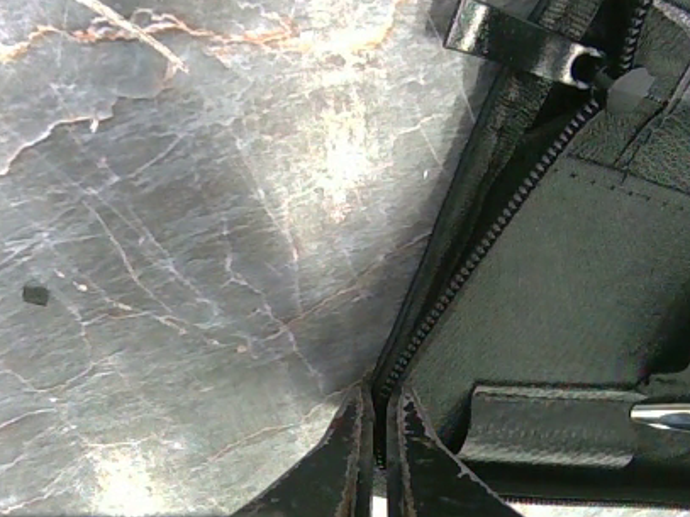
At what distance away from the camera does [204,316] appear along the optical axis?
130 millimetres

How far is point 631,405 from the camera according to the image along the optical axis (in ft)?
0.562

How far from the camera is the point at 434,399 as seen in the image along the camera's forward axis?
15.5cm

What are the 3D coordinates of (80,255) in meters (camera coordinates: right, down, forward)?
(-0.045, 0.000, 0.118)

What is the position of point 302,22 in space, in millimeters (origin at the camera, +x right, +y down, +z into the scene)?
(-7, -38, 112)

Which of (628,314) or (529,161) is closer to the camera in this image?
(529,161)

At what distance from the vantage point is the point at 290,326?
137 mm

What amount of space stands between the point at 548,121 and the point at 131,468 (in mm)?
111

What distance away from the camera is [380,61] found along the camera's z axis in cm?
11.9

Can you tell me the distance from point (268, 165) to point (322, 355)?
0.144 feet

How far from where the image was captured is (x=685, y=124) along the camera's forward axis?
13.7cm

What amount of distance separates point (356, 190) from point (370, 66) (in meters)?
0.023

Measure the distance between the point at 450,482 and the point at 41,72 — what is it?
0.085 meters

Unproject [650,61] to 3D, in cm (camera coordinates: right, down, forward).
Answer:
(5.9, -3.8, 12.8)

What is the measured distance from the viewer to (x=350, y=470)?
0.095m

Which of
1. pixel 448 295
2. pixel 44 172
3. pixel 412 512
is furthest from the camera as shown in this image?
pixel 448 295

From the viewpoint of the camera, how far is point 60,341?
4.86 inches

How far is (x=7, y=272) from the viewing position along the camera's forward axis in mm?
115

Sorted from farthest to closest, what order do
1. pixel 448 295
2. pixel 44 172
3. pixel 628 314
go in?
1. pixel 628 314
2. pixel 448 295
3. pixel 44 172

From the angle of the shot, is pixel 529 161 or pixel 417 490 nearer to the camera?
pixel 417 490
